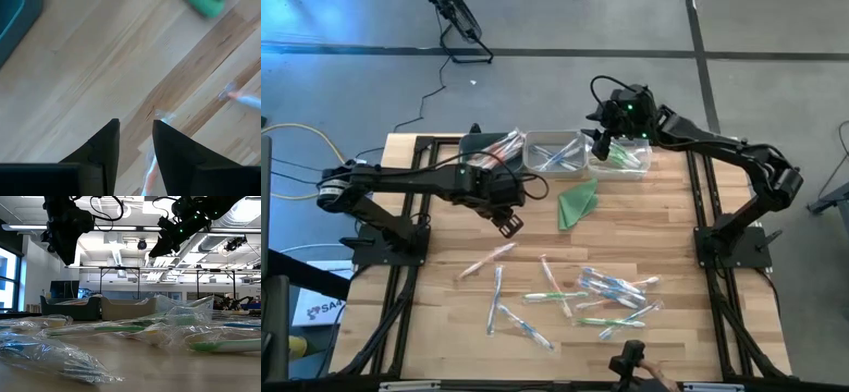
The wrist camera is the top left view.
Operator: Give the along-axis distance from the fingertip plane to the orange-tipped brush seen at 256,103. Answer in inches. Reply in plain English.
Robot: In the gripper's forward direction, the gap from the tips to the orange-tipped brush seen at 256,103 measures 5.0 inches.
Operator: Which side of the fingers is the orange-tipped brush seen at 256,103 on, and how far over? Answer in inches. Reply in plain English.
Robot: Seen from the wrist camera, the orange-tipped brush seen at 256,103 is offset from the fingertips by 7.0 inches to the right.
